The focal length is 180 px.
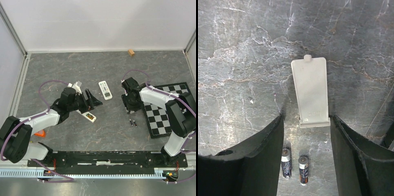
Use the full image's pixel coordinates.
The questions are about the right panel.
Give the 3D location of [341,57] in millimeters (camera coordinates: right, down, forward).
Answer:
(31, -28, 117)

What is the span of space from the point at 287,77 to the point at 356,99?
2.25 inches

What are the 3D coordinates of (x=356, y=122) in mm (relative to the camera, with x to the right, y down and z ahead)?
(53, 22, 151)

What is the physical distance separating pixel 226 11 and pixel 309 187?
206mm

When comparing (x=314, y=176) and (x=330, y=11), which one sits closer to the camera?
(x=330, y=11)

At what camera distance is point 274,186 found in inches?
4.32

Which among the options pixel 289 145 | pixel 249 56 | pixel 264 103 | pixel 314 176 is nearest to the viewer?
pixel 249 56

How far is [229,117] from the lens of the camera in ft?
0.511

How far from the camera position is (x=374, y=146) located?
0.081 m

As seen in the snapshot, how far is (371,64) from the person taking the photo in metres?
0.118

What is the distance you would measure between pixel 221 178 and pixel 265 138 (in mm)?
44

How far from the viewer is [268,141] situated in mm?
93

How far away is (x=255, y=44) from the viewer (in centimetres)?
11.6

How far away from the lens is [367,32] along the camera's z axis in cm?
10.6

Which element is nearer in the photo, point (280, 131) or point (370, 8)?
point (370, 8)

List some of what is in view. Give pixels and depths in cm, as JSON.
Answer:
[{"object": "white battery cover", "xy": [311, 91], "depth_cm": 13.3}]

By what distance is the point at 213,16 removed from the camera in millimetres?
107
